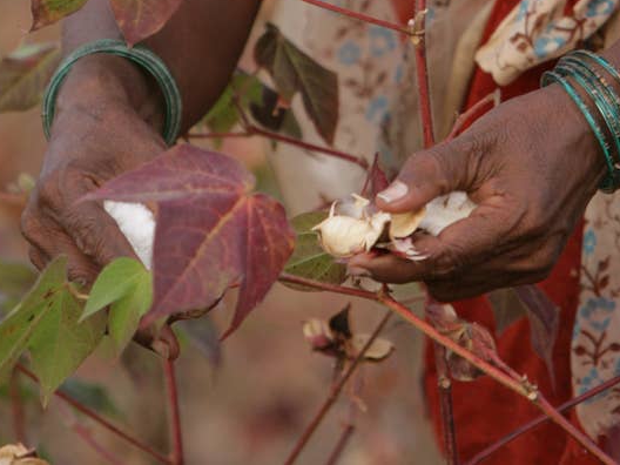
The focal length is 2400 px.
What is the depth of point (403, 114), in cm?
154.9
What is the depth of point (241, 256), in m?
1.01
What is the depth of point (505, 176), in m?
1.09
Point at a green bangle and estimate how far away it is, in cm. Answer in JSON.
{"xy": [139, 60], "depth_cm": 131.4}
